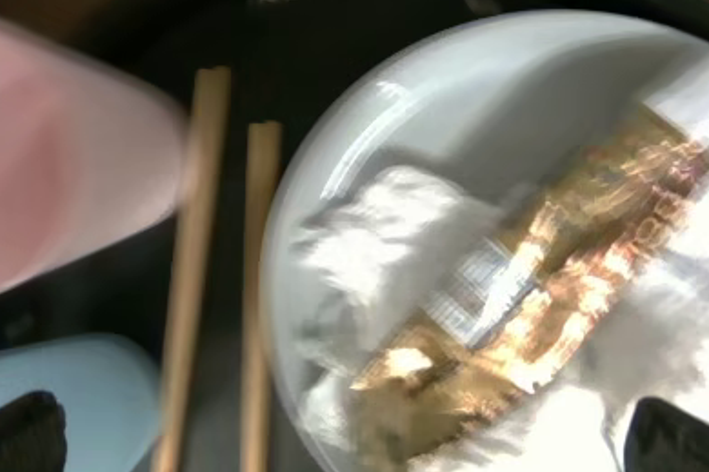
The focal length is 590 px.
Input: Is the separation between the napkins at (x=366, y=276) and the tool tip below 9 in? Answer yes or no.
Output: Yes.
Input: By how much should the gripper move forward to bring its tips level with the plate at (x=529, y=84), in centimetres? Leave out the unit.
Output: 12.8
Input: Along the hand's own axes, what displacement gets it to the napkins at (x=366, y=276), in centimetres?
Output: 0.8 to the right; 4.4 down; 11.9 forward
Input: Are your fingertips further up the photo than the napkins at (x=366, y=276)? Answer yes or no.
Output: No.
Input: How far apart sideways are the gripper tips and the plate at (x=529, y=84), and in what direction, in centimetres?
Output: 6.3 to the right
